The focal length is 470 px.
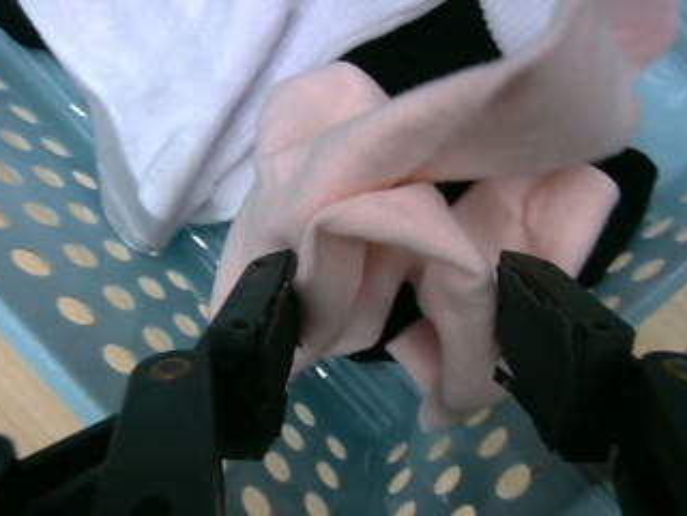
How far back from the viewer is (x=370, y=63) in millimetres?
139

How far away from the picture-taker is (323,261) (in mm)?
94

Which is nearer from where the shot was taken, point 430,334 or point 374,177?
point 374,177

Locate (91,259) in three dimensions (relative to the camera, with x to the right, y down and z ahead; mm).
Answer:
(-68, 0, 126)

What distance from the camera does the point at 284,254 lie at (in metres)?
0.10

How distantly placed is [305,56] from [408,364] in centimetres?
9.8

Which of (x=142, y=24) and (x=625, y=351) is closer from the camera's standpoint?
(x=625, y=351)

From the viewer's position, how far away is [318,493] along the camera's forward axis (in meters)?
0.13

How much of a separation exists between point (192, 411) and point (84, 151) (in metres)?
0.14

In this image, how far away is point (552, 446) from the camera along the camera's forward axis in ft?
0.24

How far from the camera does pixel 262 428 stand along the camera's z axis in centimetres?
7.4

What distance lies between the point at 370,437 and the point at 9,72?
0.601ft

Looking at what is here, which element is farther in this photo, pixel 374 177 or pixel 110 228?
pixel 110 228

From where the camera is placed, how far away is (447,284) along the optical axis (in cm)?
9.8

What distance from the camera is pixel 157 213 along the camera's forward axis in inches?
5.50

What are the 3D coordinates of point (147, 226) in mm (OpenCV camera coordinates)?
(-59, -9, 141)

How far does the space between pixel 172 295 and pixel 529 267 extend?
0.340ft

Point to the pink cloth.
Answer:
(406, 267)
